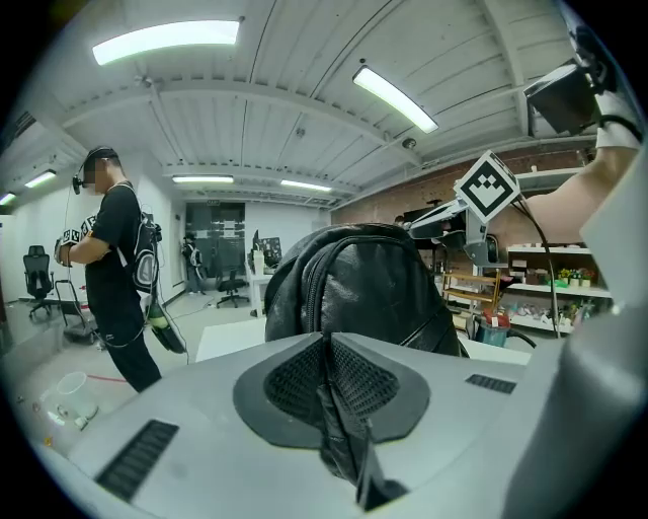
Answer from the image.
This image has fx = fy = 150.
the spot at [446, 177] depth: 2.201m.
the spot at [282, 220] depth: 4.496m.
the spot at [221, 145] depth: 1.939m.
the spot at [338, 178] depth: 3.675m.
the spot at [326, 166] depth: 3.090m.
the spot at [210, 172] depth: 2.418m.
